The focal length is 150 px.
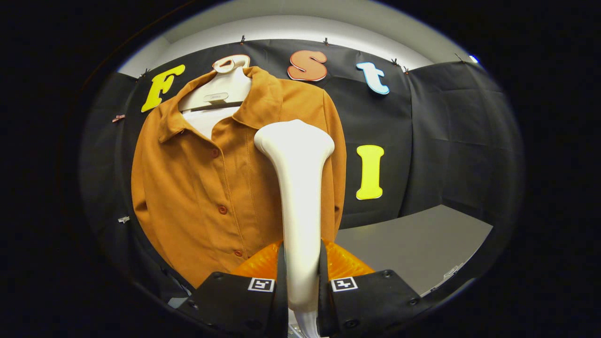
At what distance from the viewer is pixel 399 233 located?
32.5 centimetres

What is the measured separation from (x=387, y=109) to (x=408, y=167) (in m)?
0.42

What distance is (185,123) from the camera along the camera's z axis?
6.83 inches

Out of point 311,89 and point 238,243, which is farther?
point 311,89

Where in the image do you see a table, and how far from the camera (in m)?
(413, 244), 0.267 m

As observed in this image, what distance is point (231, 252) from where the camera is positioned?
20.7 centimetres

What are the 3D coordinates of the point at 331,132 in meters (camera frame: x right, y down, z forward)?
(0.044, -0.079, 0.238)

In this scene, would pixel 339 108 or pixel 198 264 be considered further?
pixel 339 108

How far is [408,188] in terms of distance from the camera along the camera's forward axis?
82.8 cm

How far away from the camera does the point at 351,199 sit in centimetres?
72.2

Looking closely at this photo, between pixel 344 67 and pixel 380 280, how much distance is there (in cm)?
91.3

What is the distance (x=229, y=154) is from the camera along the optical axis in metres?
0.20

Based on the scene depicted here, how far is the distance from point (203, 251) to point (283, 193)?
0.737 feet

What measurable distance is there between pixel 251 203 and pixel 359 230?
0.30 metres

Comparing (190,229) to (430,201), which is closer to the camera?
(190,229)

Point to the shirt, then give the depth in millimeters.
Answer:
(206, 188), 196 millimeters

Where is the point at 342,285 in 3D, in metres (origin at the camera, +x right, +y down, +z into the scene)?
(0.021, 0.068, 0.060)

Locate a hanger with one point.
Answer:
(217, 89)

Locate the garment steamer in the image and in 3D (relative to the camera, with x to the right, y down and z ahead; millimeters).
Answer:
(300, 197), at (-3, 20, 122)

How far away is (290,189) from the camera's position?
12.4 cm

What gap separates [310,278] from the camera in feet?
0.33
